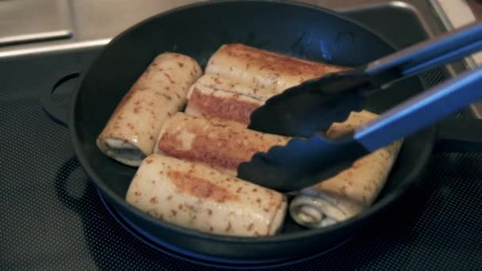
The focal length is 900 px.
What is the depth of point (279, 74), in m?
0.740
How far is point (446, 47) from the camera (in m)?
0.587
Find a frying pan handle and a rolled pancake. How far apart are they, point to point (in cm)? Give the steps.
Frying pan handle: pixel (49, 90), depth: about 68.9 cm
Rolled pancake: pixel (204, 198), depth: about 64.0 cm
Offset across the image: about 14.5 cm
Depth offset = 68.9 - 64.0 = 4.9 cm
Straight-line distance = sqrt(offset across the image^2 + depth offset^2) = sqrt(14.5^2 + 4.9^2) = 15.3 cm
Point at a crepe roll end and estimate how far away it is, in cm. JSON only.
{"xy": [314, 211], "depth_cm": 64.8}
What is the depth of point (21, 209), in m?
0.693
